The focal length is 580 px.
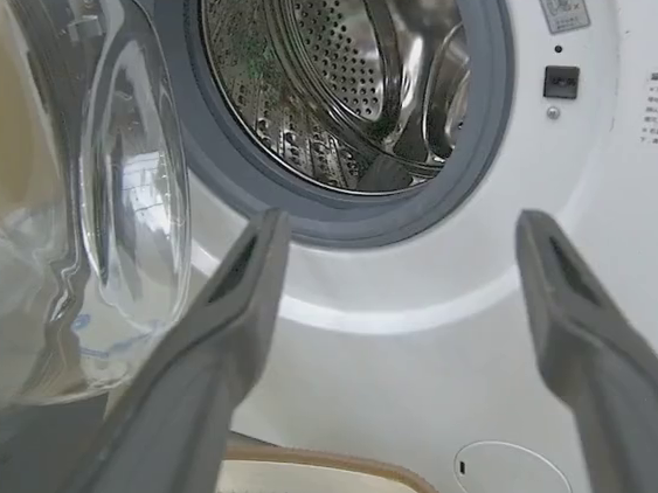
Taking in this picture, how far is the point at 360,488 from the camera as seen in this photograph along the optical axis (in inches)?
20.99

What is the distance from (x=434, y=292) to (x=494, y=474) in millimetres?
204

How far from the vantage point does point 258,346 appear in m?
0.093

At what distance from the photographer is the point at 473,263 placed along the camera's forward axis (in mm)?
465

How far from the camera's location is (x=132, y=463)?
0.070 metres

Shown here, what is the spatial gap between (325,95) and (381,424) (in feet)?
1.680

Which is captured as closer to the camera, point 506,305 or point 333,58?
point 506,305

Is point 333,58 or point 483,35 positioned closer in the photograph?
point 483,35

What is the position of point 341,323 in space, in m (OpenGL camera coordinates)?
(0.013, -0.071, -0.554)

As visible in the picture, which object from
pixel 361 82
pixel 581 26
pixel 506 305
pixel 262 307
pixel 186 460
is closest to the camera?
pixel 186 460

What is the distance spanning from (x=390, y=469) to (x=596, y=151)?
0.320 metres

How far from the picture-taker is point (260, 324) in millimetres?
93

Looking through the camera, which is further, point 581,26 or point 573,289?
point 581,26

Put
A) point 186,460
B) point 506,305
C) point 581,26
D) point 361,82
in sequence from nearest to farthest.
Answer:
1. point 186,460
2. point 581,26
3. point 506,305
4. point 361,82

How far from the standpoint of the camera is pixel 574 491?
20.60 inches

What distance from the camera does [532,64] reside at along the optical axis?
0.365m

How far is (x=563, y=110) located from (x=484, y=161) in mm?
69

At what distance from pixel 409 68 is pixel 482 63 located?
17.29 inches

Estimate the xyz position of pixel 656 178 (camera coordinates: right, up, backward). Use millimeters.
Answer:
(210, 43, -345)

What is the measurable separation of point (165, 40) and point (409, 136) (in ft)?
1.420

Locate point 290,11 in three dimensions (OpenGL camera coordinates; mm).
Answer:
(-57, 350, -835)

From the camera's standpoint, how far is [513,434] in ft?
1.709

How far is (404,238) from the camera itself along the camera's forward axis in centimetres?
48.5
